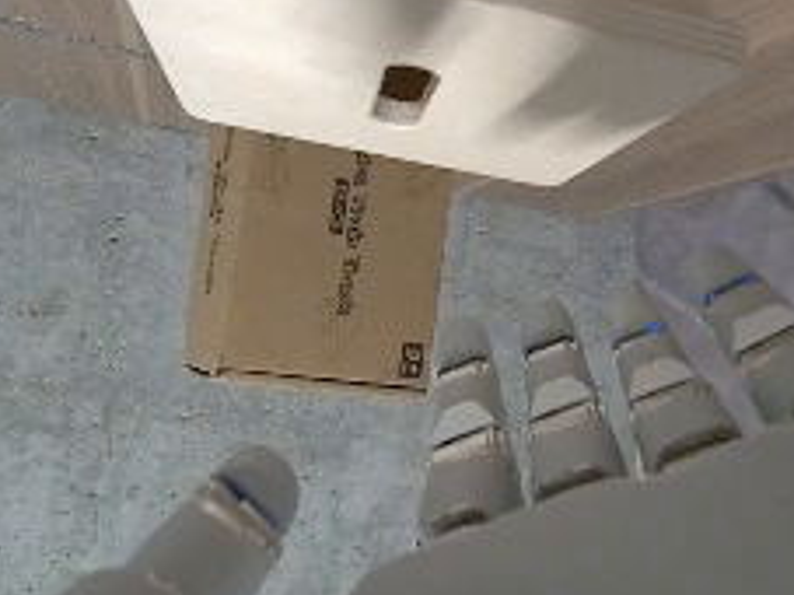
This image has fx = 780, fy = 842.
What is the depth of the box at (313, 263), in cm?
48.4
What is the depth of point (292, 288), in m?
0.46
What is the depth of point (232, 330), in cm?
44.2
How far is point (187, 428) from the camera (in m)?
0.80
